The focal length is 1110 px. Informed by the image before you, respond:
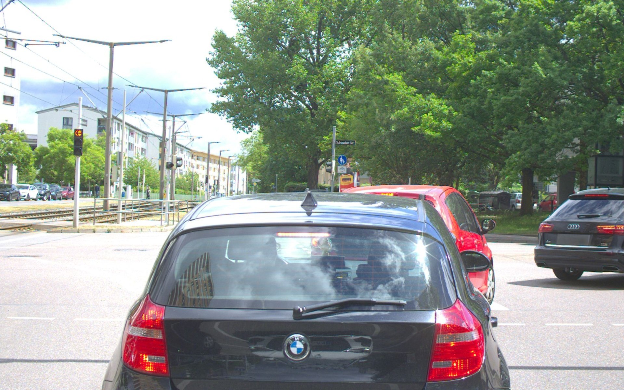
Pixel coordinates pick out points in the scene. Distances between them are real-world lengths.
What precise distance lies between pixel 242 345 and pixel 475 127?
39920 millimetres

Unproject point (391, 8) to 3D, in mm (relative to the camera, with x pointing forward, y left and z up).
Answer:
(79879, -5873, 13016)

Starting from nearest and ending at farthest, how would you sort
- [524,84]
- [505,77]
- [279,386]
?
[279,386] < [505,77] < [524,84]

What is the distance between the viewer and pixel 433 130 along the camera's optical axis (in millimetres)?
43686

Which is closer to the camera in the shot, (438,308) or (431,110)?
(438,308)

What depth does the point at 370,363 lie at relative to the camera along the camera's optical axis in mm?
4121

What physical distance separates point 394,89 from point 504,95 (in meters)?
12.6

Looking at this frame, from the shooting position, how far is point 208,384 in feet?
13.6

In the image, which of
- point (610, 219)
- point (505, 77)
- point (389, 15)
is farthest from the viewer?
point (389, 15)

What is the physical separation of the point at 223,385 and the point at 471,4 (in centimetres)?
4634

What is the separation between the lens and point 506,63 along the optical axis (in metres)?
44.5

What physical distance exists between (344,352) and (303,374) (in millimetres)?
175

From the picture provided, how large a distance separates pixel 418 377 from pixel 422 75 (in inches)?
1878

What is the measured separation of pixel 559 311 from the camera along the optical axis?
13.1 m

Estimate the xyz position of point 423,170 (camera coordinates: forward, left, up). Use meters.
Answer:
(50.97, -5.20, 0.93)

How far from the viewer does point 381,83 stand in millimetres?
53545

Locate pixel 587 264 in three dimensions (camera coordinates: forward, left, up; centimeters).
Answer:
(1602, -399, -104)

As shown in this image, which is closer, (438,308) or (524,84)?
(438,308)

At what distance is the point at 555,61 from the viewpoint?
3623cm

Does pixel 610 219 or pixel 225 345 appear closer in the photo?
pixel 225 345

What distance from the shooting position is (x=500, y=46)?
5241 centimetres

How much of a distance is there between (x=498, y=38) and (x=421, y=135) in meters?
5.77

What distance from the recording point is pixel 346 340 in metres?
4.08
